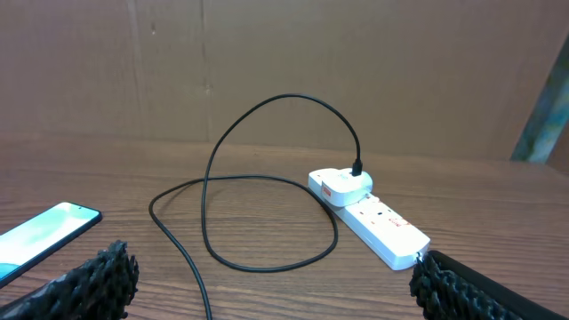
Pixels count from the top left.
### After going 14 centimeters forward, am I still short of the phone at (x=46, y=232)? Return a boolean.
true

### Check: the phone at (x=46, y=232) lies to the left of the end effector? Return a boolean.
true

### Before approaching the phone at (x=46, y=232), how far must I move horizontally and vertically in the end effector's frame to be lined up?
left: 28.9 centimeters, down: 15.6 centimeters

